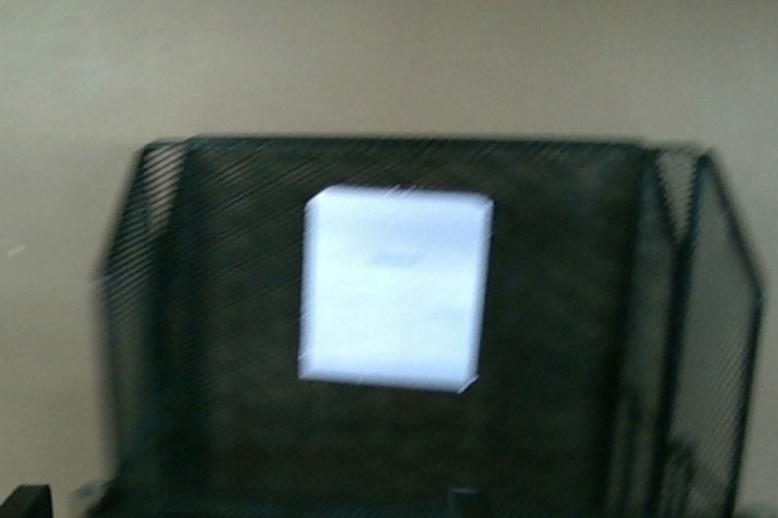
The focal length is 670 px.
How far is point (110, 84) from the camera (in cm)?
36.5
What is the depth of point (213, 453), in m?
0.40
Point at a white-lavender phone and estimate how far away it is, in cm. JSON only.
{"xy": [397, 286], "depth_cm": 28.8}
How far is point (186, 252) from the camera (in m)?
0.37
